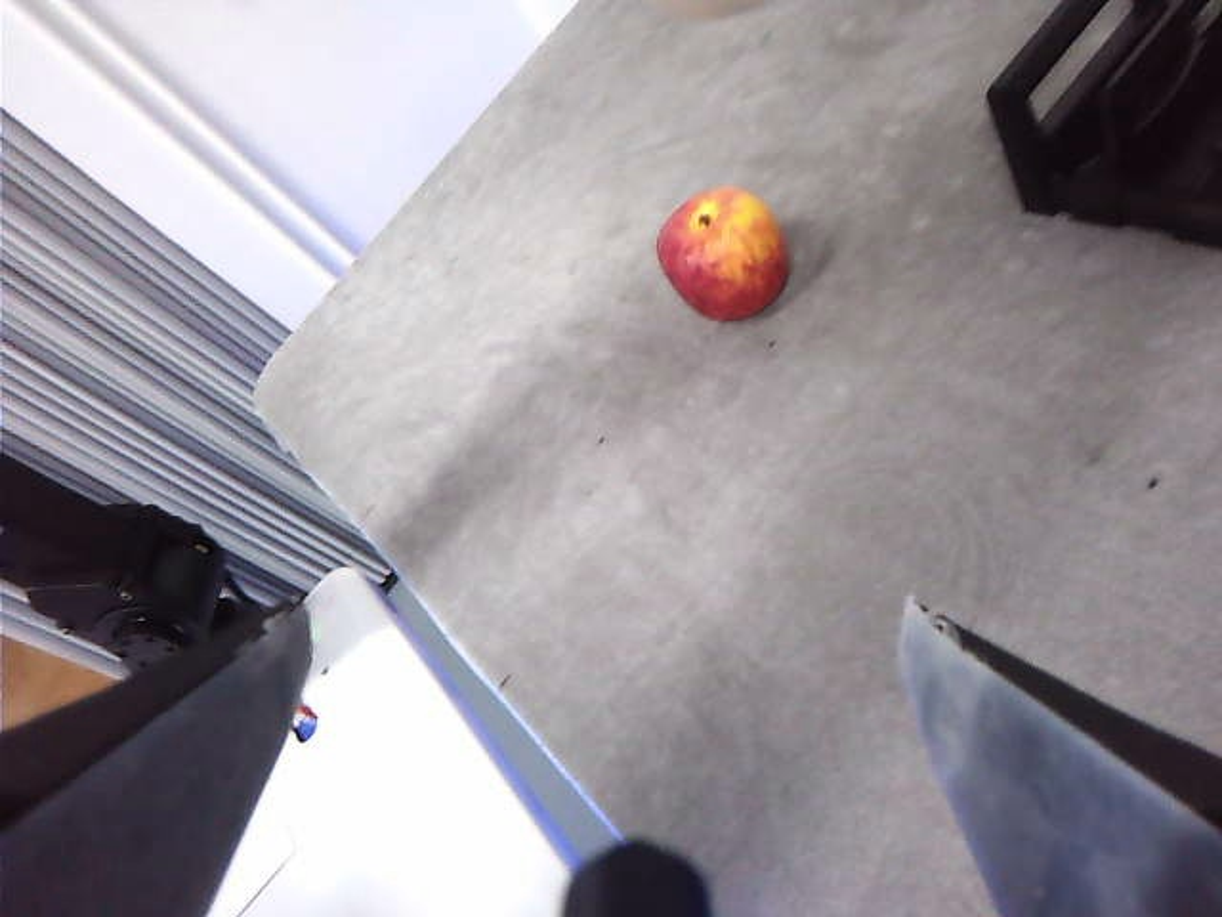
Input: Would you mind estimating how wide the apple at (722,253) is, in inches?
Output: 2.7
